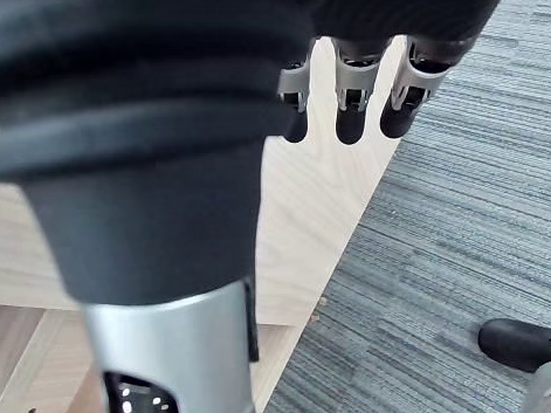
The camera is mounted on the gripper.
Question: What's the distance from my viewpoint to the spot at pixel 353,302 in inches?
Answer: 24.3in.

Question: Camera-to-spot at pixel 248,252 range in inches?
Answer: 2.7in.

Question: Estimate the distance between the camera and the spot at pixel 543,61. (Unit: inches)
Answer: 23.9in.

